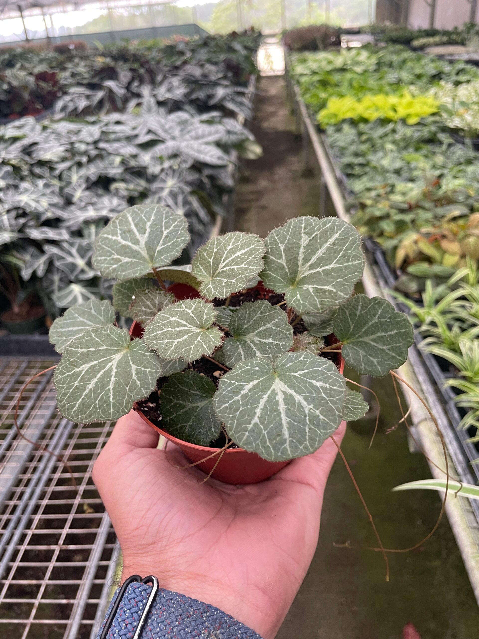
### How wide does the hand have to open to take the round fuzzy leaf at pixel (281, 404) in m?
0.050 m

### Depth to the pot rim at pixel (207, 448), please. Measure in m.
0.226 m

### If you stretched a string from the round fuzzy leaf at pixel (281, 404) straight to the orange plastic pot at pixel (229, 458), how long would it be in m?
0.067 m

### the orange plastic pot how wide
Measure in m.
0.096 m

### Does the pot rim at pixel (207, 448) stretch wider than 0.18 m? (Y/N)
N

